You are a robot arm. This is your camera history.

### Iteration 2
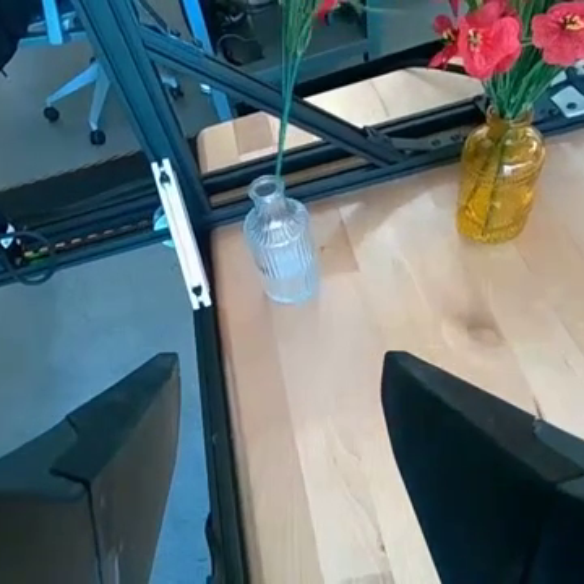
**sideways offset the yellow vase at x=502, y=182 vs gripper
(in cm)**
Maybe 22 centimetres to the right.


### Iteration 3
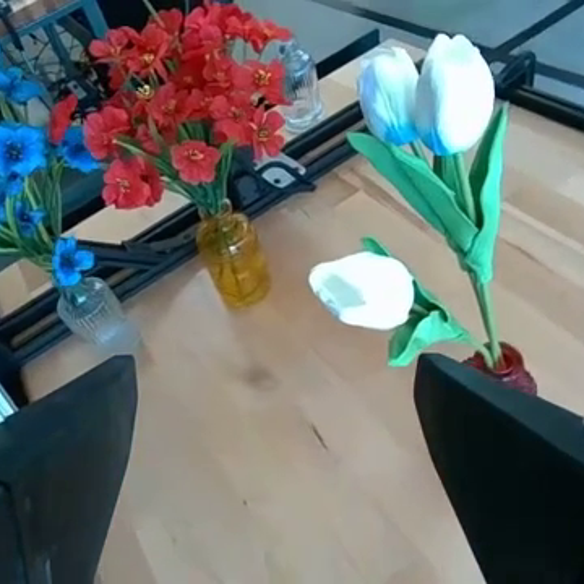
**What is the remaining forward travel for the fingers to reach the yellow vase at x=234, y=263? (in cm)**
43 centimetres or so.

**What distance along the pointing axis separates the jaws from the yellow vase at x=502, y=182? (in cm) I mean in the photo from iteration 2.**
About 35 centimetres.

